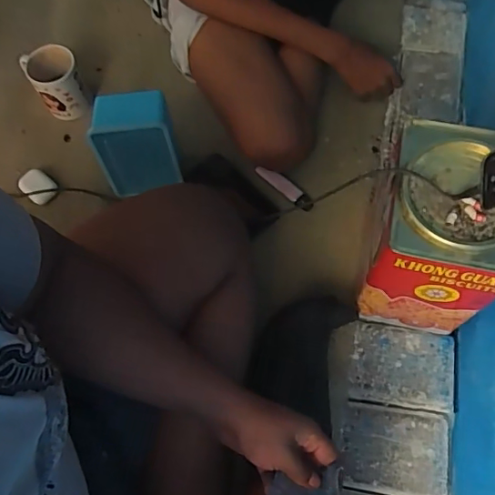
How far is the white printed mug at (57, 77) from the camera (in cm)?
87.1
